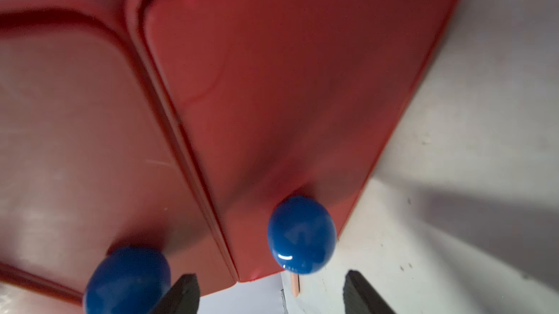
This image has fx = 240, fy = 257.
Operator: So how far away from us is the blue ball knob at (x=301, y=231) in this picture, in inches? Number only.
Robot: 3.8
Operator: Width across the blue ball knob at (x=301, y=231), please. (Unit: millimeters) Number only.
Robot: 29
